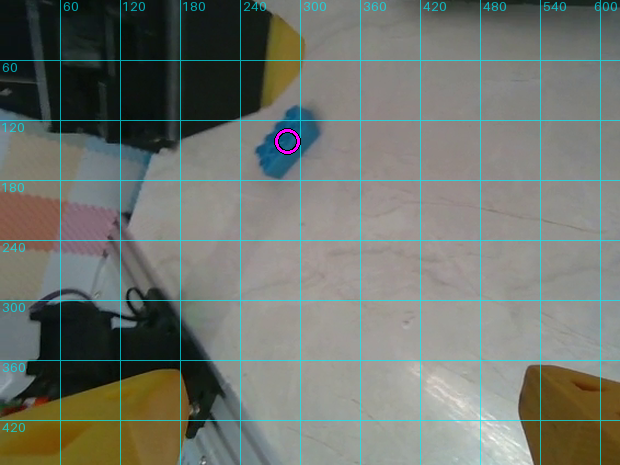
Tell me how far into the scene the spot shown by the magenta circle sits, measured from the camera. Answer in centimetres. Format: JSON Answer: {"result_cm": 37.8}
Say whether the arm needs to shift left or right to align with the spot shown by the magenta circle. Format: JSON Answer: {"result": "left"}
